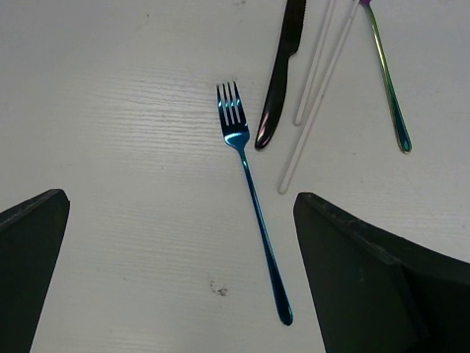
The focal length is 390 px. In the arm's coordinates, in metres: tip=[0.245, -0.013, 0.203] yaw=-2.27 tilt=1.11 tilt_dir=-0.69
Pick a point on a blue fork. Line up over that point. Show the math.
Blue fork: at (253, 199)
Where the gripper would land: (191, 225)
Offset right in the picture ≈ 0.054 m
Offset up in the picture ≈ 0.022 m
Picture right, in the arm's axes = (cos(yaw), sin(yaw)) = (cos(-2.27), sin(-2.27)) = (-0.644, -0.765)
Picture up, in the arm's axes = (-sin(yaw), cos(yaw)) = (0.765, -0.644)
Move = offset right × picture right + offset up × picture up = 0.054 × (-0.644, -0.765) + 0.022 × (0.765, -0.644) = (-0.018, -0.055) m
New position = tip + move = (0.245, -0.013) + (-0.018, -0.055) = (0.227, -0.068) m
Length of the move = √((-0.018)² + (-0.055)²) = 0.058 m
Already lined up (within 0.02 m)? 0.058 ≥ 0.02, so no
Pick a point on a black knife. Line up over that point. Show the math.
Black knife: at (284, 60)
Where the gripper would land: (191, 225)
Offset right in the picture ≈ 0.087 m
Offset up in the picture ≈ 0.151 m
Picture right, in the arm's axes = (cos(yaw), sin(yaw)) = (cos(-2.27), sin(-2.27)) = (-0.644, -0.765)
Picture up, in the arm's axes = (-sin(yaw), cos(yaw)) = (0.765, -0.644)
Move = offset right × picture right + offset up × picture up = 0.087 × (-0.644, -0.765) + 0.151 × (0.765, -0.644) = (0.059, -0.164) m
New position = tip + move = (0.245, -0.013) + (0.059, -0.164) = (0.304, -0.177) m
Length of the move = √(0.059² + (-0.164)²) = 0.174 m
Already lined up (within 0.02 m)? 0.174 ≥ 0.02, so no
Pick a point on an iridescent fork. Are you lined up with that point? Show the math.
Iridescent fork: at (381, 50)
Where the gripper would land: (191, 225)
Offset right in the picture ≈ 0.179 m
Offset up in the picture ≈ 0.163 m
Picture right, in the arm's axes = (cos(yaw), sin(yaw)) = (cos(-2.27), sin(-2.27)) = (-0.644, -0.765)
Picture up, in the arm's axes = (-sin(yaw), cos(yaw)) = (0.765, -0.644)
Move = offset right × picture right + offset up × picture up = 0.179 × (-0.644, -0.765) + 0.163 × (0.765, -0.644) = (0.009, -0.242) m
New position = tip + move = (0.245, -0.013) + (0.009, -0.242) = (0.254, -0.255) m
Length of the move = √(0.009² + (-0.242)²) = 0.242 m
Lined up (within 0.02 m)? 0.242 ≥ 0.02, so no
